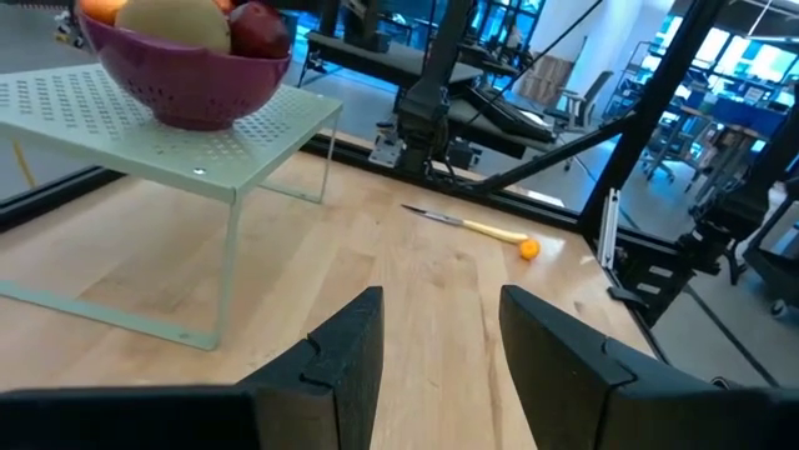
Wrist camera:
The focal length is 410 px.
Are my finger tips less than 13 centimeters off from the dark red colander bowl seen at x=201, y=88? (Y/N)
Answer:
N.
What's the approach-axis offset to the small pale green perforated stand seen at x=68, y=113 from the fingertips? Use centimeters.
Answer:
Approx. 21.3 centimeters.
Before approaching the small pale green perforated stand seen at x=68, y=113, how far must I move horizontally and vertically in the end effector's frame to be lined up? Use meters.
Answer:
Left: 0.262 meters / up: 0.035 meters.
